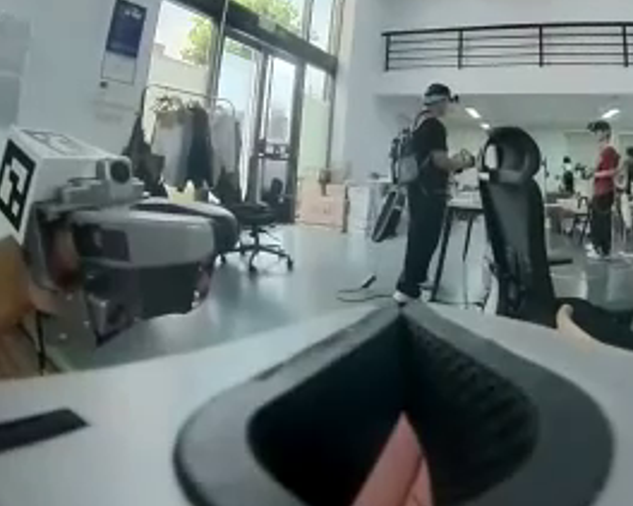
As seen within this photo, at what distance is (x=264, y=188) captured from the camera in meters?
3.833

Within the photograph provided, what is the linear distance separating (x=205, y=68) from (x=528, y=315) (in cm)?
393.7

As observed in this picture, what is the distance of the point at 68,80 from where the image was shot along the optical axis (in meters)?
2.367

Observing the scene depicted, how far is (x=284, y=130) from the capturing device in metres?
4.977

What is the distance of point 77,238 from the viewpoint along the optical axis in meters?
0.233

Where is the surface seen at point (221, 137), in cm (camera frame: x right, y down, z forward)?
(-97.6, -109.3, 353.1)

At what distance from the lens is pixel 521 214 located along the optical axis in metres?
0.951

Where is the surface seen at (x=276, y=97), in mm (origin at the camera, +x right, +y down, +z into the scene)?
(-616, -2102, 4753)

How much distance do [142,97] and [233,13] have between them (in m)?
1.701

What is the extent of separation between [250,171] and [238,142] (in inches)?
14.92

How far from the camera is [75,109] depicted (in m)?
2.494

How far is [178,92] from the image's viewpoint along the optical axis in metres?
3.441

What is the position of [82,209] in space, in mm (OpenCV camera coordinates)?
(-162, -20, 242)

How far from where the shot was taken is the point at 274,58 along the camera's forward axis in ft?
14.860

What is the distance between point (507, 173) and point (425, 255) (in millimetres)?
1885

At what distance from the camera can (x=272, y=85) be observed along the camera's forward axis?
4.634 metres

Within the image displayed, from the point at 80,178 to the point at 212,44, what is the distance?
4.188 m

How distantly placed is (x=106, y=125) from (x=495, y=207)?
2961 millimetres
